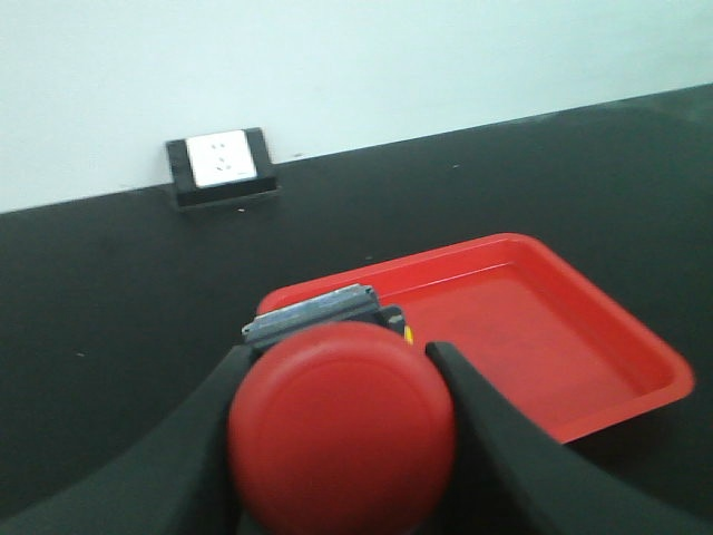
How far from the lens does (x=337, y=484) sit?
89 mm

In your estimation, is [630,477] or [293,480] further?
[630,477]

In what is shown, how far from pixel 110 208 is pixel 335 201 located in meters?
0.326

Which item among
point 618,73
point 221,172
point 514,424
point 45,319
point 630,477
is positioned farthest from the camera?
point 618,73

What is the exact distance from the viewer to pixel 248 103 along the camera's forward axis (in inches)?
33.33

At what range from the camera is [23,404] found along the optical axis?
504 mm

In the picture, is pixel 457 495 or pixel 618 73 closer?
pixel 457 495

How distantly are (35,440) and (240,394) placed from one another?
0.472m

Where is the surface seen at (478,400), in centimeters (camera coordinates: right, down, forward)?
(2.2, 2.6, 9.3)

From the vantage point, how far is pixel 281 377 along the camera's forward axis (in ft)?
0.303

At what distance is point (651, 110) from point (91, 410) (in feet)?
3.471

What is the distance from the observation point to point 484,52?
946 mm

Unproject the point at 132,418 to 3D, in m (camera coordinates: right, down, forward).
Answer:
(-0.189, 0.153, 0.487)

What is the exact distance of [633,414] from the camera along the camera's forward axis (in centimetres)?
43.4

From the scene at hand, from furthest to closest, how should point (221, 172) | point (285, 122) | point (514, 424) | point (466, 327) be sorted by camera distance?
point (285, 122), point (221, 172), point (466, 327), point (514, 424)

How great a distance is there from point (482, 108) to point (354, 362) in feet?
3.213

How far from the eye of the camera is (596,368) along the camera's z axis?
20.28 inches

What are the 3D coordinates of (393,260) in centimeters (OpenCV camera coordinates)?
(5.2, 1.8, 61.8)

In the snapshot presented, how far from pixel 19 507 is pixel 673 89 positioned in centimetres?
128.7

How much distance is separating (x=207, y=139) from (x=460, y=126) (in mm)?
456

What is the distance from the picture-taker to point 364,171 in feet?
2.888

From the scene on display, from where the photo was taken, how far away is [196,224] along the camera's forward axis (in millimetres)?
758

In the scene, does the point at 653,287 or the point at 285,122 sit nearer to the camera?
the point at 653,287
